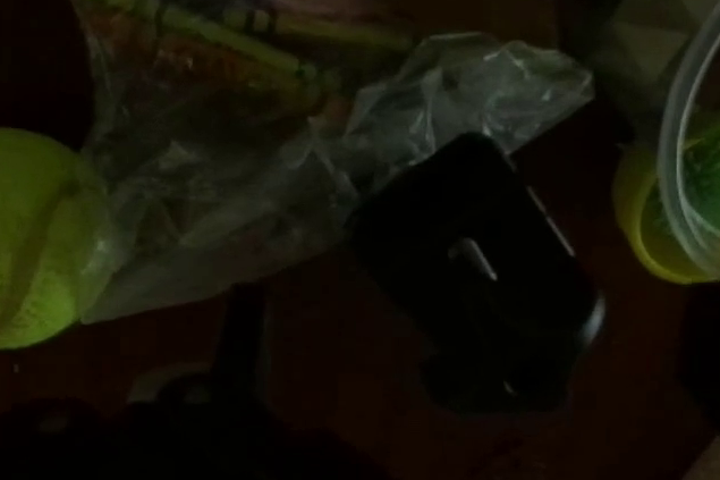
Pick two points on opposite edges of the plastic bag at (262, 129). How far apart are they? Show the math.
True size ~ 12.9 cm
Endpoints: (88, 140), (571, 112)
Apparent size = sqrt((571 - 88)**2 + (140 - 112)**2) = 484 px
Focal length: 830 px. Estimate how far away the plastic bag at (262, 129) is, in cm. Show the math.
Distance from the camera = focal length * true size / apparent size = 830 * 12.9 / 484 = 22.1 cm
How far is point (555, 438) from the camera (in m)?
0.360
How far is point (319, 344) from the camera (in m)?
0.321
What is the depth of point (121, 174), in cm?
22.2
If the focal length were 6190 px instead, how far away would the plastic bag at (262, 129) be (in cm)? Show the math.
Distance from the camera = focal length * true size / apparent size = 6190 * 12.9 / 484 = 165.0 cm
